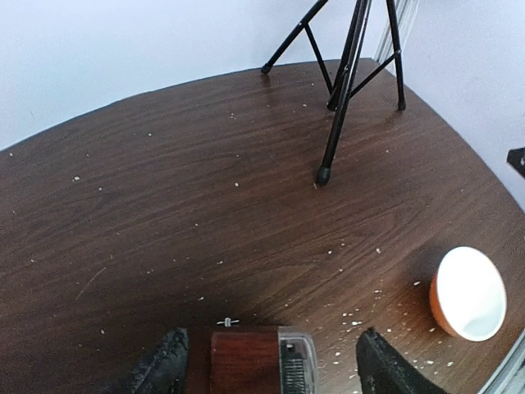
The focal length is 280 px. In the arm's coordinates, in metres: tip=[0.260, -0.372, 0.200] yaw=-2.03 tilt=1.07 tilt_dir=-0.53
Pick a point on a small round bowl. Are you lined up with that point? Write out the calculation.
Small round bowl: at (467, 287)
Where the gripper would land if lowered straight down: (272, 346)
Gap right in the image ≈ 0.275 m
Gap up in the image ≈ 0.070 m
Image right, in the arm's axes = (cos(yaw), sin(yaw)) = (cos(-2.03), sin(-2.03)) = (-0.443, -0.896)
Image up, in the arm's axes = (-sin(yaw), cos(yaw)) = (0.896, -0.443)
Move = gap right × image right + gap up × image up = 0.275 × (-0.443, -0.896) + 0.070 × (0.896, -0.443) = (-0.059, -0.277) m
Target = tip + move = (0.260, -0.372) + (-0.059, -0.277) = (0.201, -0.649) m
Length of the move = √((-0.059)² + (-0.277)²) = 0.283 m
Lined up (within 0.02 m)? 0.283 ≥ 0.02, so no
